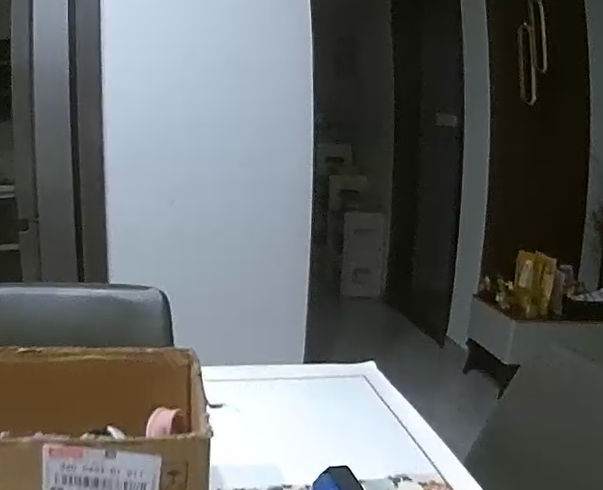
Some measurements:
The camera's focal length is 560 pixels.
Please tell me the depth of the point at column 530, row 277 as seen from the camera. 2.43 m.
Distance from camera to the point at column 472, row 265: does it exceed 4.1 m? No.
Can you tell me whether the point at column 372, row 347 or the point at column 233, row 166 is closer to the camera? The point at column 233, row 166.
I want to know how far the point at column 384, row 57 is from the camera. 3.66 m.
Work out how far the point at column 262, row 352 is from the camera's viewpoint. 1.68 m.
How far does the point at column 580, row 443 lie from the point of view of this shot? 0.51 m.
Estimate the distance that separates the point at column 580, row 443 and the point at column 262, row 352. 1.25 m.
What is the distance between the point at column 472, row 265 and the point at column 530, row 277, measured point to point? 0.40 m.
